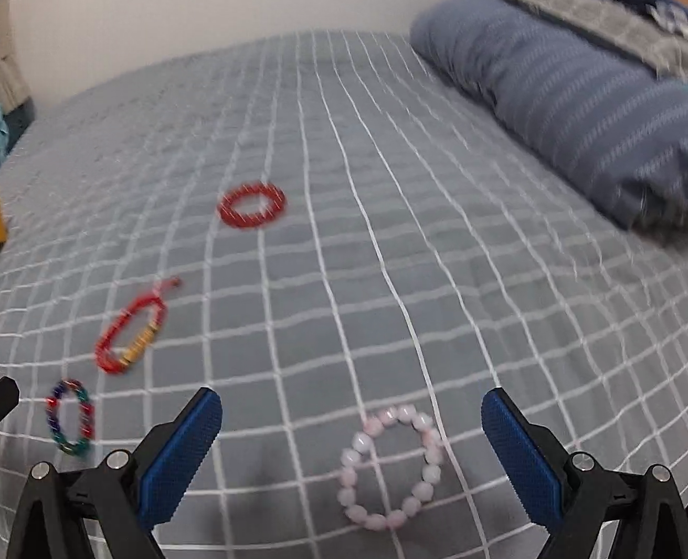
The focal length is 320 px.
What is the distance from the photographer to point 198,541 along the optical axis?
0.127 metres

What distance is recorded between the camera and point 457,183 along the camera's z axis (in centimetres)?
34.7

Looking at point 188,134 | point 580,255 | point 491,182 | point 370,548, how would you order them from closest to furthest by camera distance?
point 370,548 → point 580,255 → point 491,182 → point 188,134

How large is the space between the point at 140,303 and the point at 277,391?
0.142 m

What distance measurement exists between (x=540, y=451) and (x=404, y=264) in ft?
0.685

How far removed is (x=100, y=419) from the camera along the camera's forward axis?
173 millimetres

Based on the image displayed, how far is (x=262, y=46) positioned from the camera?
2.585 feet

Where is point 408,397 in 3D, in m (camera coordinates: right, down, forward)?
(0.041, 0.076, 0.196)

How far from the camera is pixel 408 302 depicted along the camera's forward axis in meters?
0.242

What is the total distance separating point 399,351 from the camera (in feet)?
0.710

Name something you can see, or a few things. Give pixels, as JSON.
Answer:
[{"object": "pink bead bracelet", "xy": [391, 468]}]

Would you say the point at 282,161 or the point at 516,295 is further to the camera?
the point at 282,161

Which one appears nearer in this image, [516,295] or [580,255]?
[516,295]

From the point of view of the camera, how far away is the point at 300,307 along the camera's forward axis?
23.8 cm

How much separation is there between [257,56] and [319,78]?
263mm

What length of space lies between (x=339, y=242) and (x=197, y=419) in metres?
0.213

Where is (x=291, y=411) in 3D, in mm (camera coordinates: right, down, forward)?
(-34, 83, 191)

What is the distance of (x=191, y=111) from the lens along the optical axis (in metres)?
0.570
